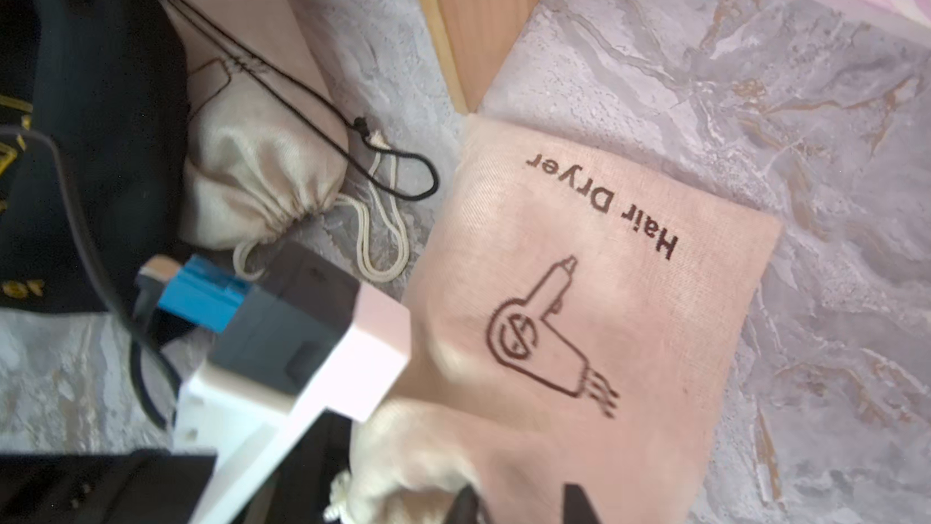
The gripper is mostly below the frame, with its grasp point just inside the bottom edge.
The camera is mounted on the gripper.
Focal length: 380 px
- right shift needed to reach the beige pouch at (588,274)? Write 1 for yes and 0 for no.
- 1
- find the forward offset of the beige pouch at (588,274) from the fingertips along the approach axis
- about 0.165 m
